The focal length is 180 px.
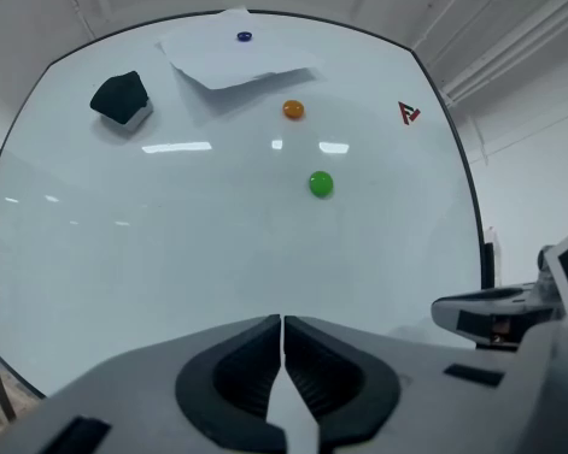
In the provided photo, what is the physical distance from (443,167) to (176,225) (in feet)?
1.437

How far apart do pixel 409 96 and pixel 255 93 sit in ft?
1.050

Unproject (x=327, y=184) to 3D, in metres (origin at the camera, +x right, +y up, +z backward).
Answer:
(0.053, 0.051, -0.215)

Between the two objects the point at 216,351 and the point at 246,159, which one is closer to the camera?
the point at 216,351

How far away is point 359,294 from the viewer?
0.679ft

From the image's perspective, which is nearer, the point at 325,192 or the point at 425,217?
the point at 325,192

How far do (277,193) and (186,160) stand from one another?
0.408 ft

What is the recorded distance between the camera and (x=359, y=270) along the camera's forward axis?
212mm

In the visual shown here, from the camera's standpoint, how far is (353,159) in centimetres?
23.8

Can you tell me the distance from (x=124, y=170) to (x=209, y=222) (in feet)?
0.484

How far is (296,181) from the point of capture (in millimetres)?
221

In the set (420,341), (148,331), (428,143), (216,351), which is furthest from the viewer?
(428,143)

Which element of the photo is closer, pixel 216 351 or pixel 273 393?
pixel 216 351

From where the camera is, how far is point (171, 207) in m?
0.195

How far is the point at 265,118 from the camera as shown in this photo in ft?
0.759

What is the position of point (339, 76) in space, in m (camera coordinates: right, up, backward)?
(0.102, 0.275, -0.269)

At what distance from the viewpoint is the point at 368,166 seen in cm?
24.0

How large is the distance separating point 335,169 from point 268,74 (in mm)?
174

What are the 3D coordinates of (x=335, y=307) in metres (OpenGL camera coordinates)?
(0.061, -0.096, -0.201)

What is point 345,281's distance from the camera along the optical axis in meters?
0.208

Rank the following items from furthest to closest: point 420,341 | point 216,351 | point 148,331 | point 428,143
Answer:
point 428,143, point 420,341, point 148,331, point 216,351

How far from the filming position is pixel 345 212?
22.2cm

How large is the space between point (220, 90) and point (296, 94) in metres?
0.117
